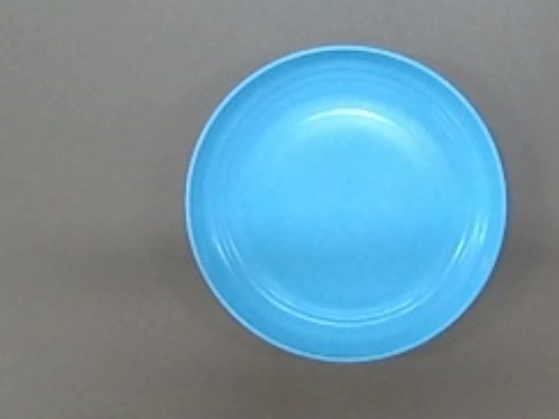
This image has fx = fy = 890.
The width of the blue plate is 19.6 centimetres.
